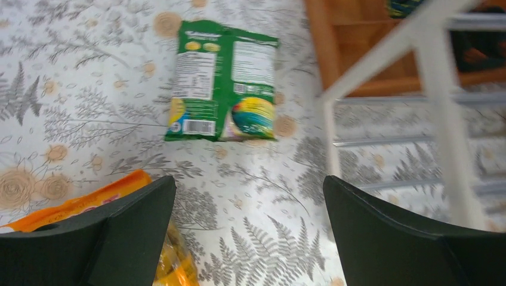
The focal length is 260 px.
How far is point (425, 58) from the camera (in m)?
0.17
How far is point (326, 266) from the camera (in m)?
0.32
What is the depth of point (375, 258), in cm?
8.7
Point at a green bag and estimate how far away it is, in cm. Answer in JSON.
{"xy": [221, 89], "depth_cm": 30.5}
